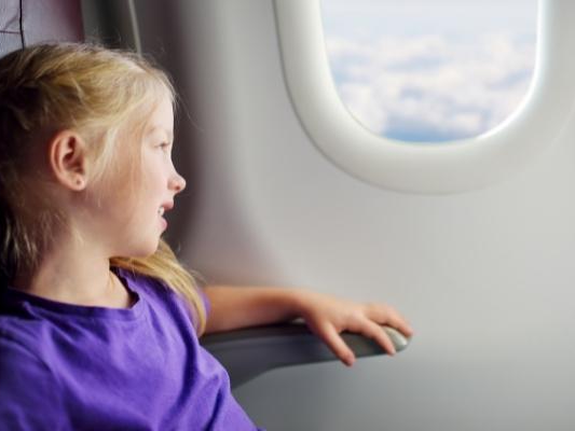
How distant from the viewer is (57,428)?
947 millimetres

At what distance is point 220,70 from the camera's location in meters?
1.42

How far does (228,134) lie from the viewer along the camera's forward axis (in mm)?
1443

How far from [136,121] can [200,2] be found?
40cm

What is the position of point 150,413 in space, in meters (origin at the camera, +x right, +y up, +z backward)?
(-0.16, -0.24, -1.06)

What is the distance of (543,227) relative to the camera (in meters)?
1.45

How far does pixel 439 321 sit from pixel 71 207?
70cm

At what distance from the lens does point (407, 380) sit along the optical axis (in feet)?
4.98

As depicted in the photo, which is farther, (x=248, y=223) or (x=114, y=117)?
(x=248, y=223)

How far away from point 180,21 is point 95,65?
0.39m

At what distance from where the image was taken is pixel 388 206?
57.2 inches

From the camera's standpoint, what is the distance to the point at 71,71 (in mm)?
1013

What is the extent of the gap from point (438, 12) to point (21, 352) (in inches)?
34.1

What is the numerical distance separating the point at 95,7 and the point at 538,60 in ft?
2.35

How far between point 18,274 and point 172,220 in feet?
1.52

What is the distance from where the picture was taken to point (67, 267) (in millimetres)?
1067

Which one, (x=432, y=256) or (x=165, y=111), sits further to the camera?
(x=432, y=256)

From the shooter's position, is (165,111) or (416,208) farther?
(416,208)

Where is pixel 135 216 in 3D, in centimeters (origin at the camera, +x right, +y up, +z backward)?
(-18, 0, -107)

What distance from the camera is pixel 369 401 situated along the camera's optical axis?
1.53 meters

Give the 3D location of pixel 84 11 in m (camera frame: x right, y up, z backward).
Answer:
(-0.33, 0.33, -1.45)
